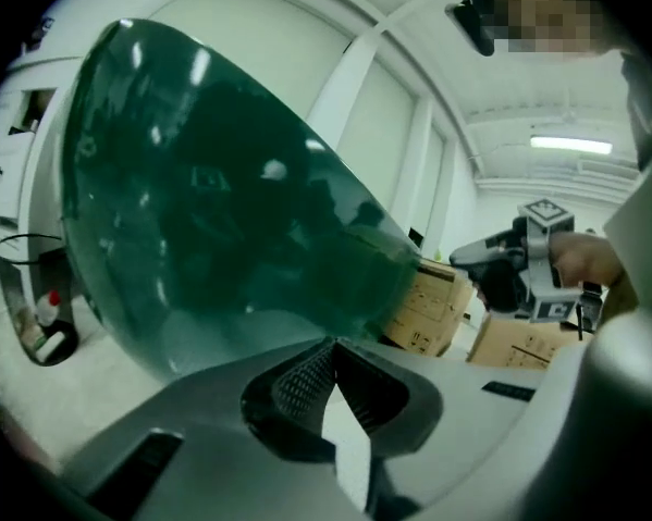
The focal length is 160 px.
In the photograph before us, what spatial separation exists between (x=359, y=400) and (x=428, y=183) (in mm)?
2627

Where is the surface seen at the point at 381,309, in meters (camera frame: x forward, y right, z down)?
(0.549, 0.194, 0.174)

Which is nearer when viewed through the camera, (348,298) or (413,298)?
(348,298)

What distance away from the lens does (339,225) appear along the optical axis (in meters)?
0.274

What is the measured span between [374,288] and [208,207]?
1.388 ft

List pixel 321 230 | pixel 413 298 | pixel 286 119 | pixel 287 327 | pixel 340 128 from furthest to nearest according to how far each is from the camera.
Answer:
pixel 340 128, pixel 413 298, pixel 287 327, pixel 321 230, pixel 286 119

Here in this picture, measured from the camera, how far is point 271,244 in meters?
0.215

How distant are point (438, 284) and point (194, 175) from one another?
88.9 cm

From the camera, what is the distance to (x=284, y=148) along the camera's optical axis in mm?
168

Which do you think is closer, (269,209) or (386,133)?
(269,209)

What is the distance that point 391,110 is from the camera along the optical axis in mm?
1281

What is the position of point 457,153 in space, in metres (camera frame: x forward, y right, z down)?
(1.989, 2.225, -1.815)

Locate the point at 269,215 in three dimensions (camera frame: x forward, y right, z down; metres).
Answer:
(0.196, -0.071, -0.055)

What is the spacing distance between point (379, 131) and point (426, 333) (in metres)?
1.686

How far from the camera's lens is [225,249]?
0.180 m

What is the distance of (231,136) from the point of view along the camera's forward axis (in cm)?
13.1

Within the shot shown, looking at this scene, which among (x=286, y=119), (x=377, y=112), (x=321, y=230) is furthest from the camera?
(x=377, y=112)

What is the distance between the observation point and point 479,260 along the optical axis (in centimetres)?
16.8

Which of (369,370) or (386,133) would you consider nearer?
(369,370)

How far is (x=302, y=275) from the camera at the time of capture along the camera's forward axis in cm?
27.0

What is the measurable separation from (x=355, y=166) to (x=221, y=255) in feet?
4.318

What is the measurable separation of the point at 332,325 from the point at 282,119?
40.9 cm

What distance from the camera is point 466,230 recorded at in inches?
99.68
